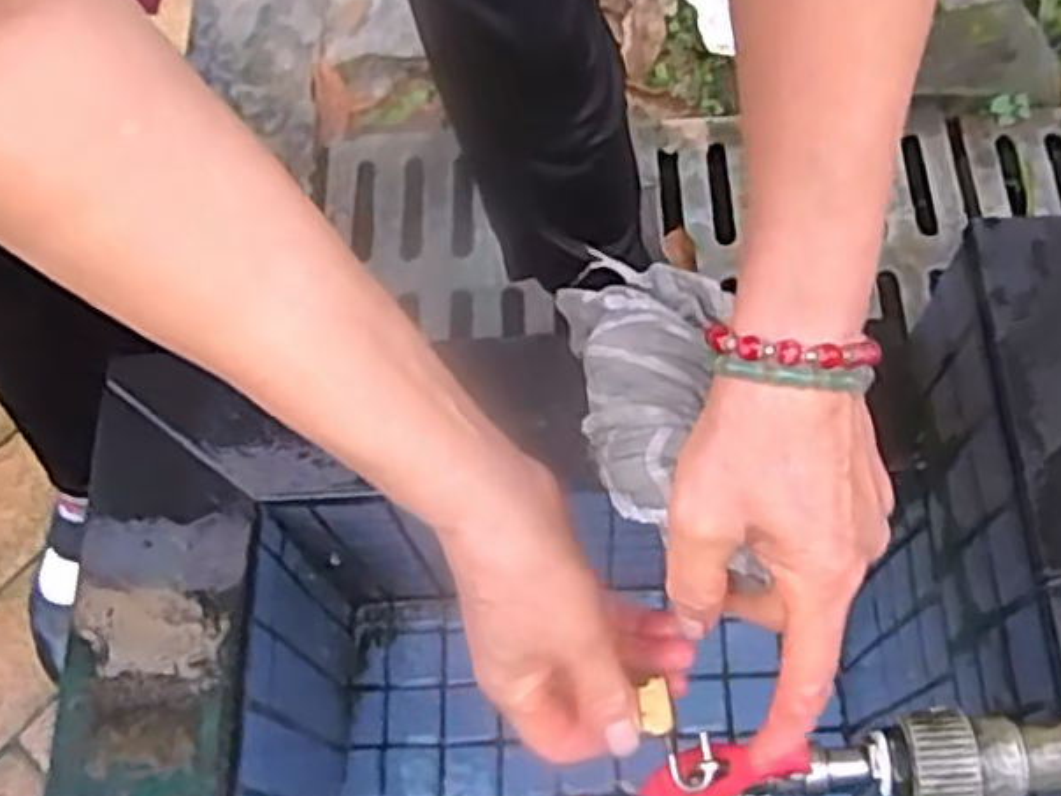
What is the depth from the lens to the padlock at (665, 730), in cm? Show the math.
Edge pixels: (643, 683), (708, 787)
Real span parallel to the image plane ≈ 4.9 cm
Span in pixels = sqrt((708 - 643)^2 + (787 - 683)^2) = 123 px
Focal length ≈ 1090 px
Distance from the camera = focal length * real span / span in pixels = 1090 * 4.9 / 123 = 43.4 cm
